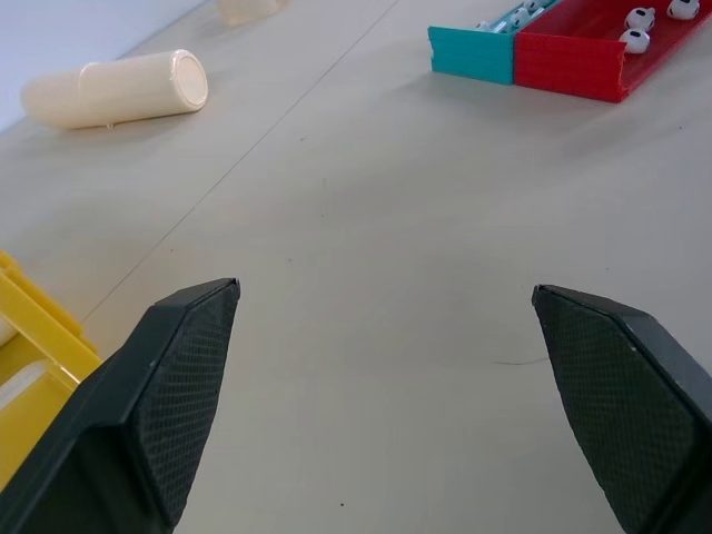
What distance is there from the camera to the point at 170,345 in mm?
66

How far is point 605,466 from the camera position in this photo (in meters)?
0.07

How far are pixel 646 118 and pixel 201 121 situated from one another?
385 mm

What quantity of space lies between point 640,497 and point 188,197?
1.133 feet

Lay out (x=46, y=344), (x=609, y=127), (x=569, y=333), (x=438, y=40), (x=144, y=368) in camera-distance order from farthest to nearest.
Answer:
(x=438, y=40), (x=609, y=127), (x=46, y=344), (x=569, y=333), (x=144, y=368)

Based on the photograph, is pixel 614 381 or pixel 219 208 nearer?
pixel 614 381

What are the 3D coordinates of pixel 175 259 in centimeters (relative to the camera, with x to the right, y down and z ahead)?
(-12.0, -0.6, 29.4)

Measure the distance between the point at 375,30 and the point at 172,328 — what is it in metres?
0.49

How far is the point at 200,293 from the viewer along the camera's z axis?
0.08m

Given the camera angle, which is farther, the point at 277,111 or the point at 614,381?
the point at 277,111

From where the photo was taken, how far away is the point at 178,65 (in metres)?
0.42

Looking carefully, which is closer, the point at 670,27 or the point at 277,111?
the point at 670,27

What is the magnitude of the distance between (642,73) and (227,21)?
2.163 feet

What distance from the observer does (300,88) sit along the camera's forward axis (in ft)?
1.43

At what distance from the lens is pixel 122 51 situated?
2.170 ft

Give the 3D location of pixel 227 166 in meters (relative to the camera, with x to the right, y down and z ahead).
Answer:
(-0.106, -0.085, 0.366)

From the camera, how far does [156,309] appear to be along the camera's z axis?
2.94 inches

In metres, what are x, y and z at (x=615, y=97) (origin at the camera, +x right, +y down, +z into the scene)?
(0.154, -0.101, 0.257)

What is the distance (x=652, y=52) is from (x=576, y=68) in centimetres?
5.8

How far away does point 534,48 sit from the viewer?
279 millimetres

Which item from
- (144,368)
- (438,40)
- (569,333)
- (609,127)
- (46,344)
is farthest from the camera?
(438,40)

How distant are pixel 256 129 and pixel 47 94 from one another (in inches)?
10.22

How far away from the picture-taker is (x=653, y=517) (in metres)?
0.06
